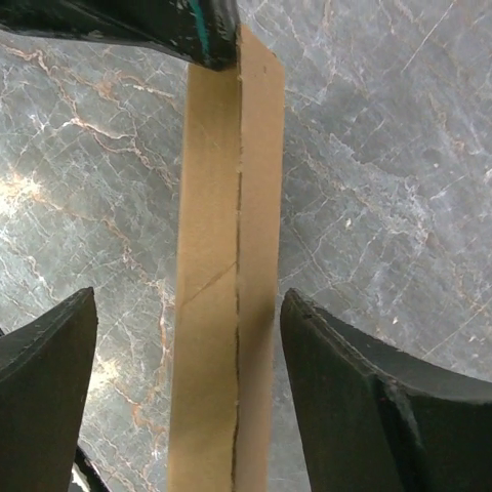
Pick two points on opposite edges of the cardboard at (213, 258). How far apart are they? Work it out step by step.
True size ≈ 3.7 cm
Opposite edges: (177, 257), (276, 262)
Apparent size = √((276 − 177)² + (262 − 257)²) = 99 px
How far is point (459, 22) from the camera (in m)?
0.302
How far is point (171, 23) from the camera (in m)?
0.127
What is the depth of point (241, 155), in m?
0.146
